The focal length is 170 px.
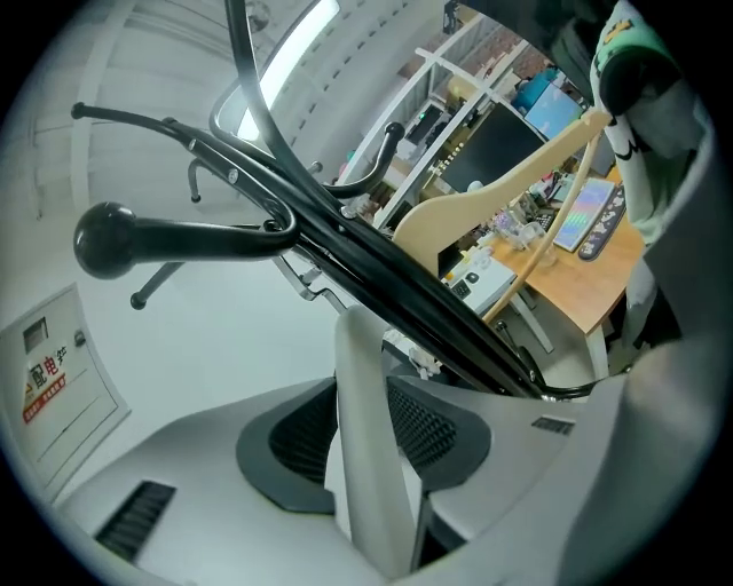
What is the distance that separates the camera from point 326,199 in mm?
122

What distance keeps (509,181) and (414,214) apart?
4.38 inches

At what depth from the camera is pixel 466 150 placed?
678 mm

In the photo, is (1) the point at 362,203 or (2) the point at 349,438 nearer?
(2) the point at 349,438

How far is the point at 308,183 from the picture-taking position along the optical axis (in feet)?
0.390

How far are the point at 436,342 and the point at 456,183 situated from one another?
0.968 m

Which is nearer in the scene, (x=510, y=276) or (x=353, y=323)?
(x=353, y=323)

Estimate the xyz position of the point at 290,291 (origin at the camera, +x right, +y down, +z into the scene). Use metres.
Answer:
(-0.498, 0.019, 1.125)

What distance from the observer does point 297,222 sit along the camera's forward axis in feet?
0.384

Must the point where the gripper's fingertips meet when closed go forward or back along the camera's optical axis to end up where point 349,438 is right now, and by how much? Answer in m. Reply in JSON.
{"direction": "back", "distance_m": 0.032}

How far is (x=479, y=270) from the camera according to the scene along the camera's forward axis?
35.36 inches

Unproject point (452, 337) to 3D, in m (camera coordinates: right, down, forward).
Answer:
(0.076, 0.041, 0.133)

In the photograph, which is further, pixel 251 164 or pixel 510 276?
pixel 510 276

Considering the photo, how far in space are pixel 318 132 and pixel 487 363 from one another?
239.5cm

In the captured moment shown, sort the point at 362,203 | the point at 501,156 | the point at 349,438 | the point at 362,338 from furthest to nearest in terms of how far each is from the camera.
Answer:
the point at 362,203, the point at 501,156, the point at 362,338, the point at 349,438

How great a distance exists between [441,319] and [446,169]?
38.31 inches

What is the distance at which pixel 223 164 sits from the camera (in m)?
0.114

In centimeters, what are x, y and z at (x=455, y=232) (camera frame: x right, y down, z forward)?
(8.2, -5.0, 13.8)

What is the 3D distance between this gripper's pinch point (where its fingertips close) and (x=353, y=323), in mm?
34

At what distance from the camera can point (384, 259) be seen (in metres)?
0.127

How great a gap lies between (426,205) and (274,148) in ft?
0.459

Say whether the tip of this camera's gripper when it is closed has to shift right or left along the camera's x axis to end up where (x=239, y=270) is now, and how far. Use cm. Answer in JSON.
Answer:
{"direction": "left", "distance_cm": 80.0}

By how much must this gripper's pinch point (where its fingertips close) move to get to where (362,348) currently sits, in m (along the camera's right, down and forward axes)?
(-0.008, -0.014, -0.002)

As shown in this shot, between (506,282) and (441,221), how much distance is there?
0.799 metres

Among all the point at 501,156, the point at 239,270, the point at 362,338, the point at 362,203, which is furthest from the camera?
the point at 362,203

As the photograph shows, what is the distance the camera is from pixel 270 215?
0.123 m

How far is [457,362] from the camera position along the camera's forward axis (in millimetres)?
137
